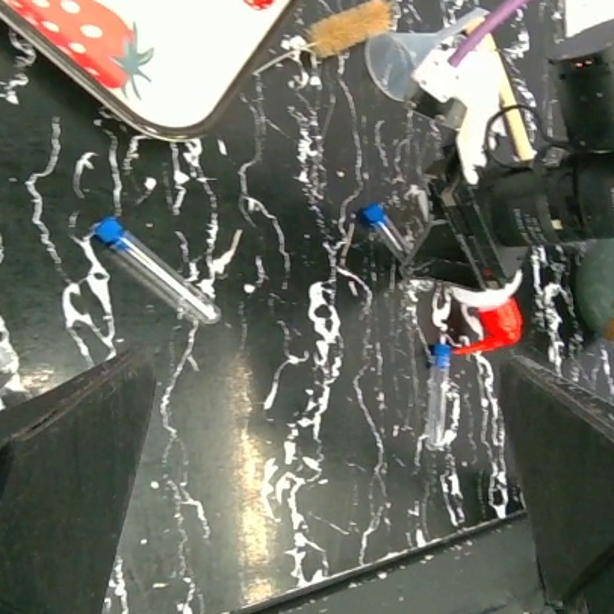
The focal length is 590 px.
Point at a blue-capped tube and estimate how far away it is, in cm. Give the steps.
Position in the image: (133, 257)
Opposite edges: (97, 224), (213, 323)
Size in pixels = sqrt((213 - 97)^2 + (323 - 224)^2) = 153 px
True size ≈ 9.0 cm
Depth = focal length * true size / size in pixels = 590 * 9.0 / 153 = 34.7 cm
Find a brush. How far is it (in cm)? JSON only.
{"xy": [339, 32], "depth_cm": 45.0}
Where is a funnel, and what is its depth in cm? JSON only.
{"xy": [392, 53], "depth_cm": 51.5}
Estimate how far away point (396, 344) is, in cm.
46.7
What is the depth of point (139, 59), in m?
0.356
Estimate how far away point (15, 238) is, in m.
0.303
